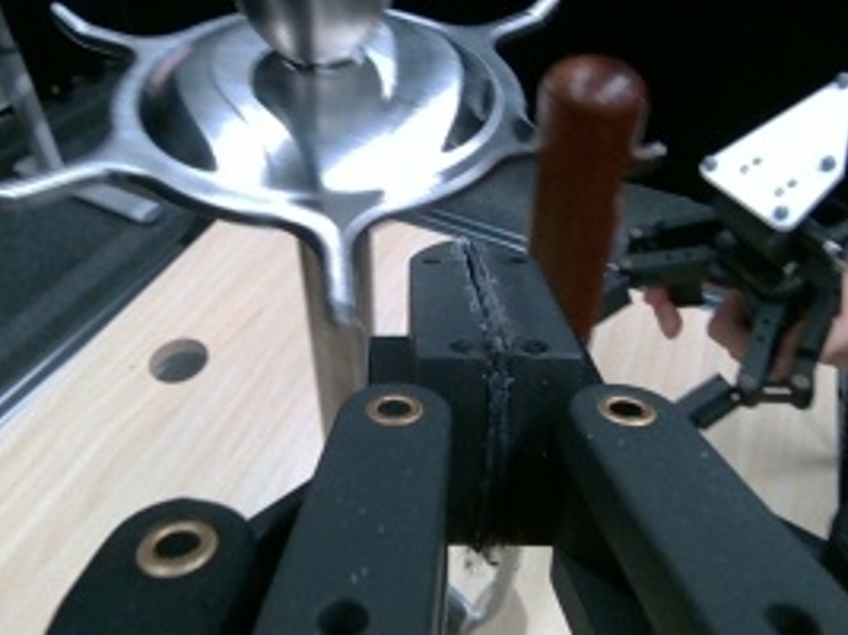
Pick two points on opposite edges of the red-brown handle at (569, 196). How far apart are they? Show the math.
Real size ≈ 1.7 cm
Endpoints: (535, 195), (621, 200)
Size in the image = √((621 − 535)² + (200 − 195)²) = 86 px
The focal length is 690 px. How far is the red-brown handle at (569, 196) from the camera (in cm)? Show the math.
Depth = focal length × real size / size in the image = 690 × 1.7 / 86 = 13.6 cm
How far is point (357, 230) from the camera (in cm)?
11.8
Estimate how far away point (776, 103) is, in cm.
133.9
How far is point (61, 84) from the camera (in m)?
2.32
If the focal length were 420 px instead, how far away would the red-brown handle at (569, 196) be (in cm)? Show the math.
Depth = focal length × real size / size in the image = 420 × 1.7 / 86 = 8.3 cm
